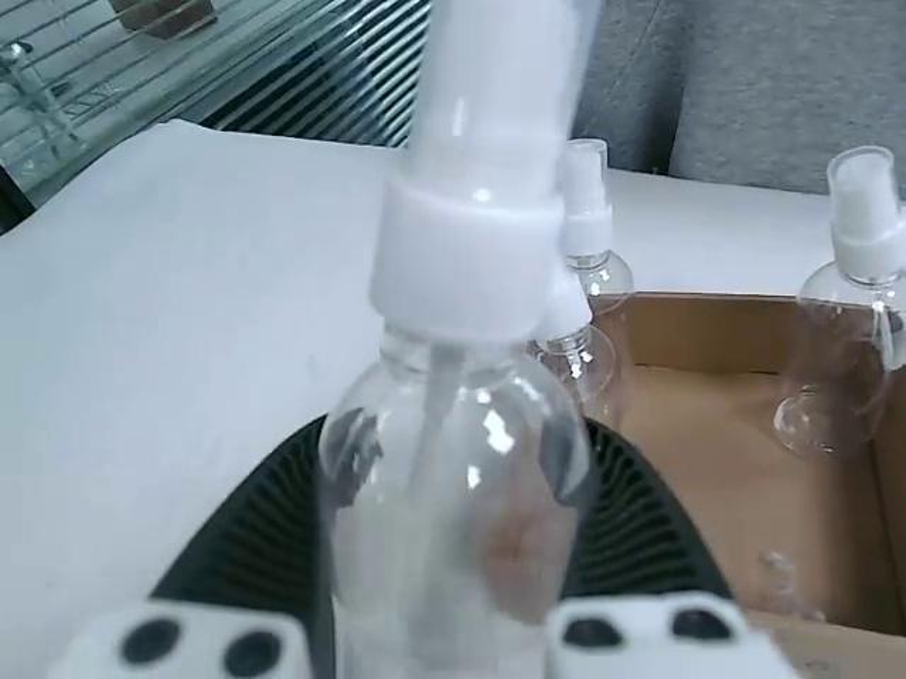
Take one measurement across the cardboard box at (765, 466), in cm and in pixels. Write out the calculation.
Actual size ≈ 12.2 cm
Endpoints: (765, 299), (765, 603)
Size in the image = 603 - 299 = 304 px
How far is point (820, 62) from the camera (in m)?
0.376
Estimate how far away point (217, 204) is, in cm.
45.4
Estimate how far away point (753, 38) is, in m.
0.382
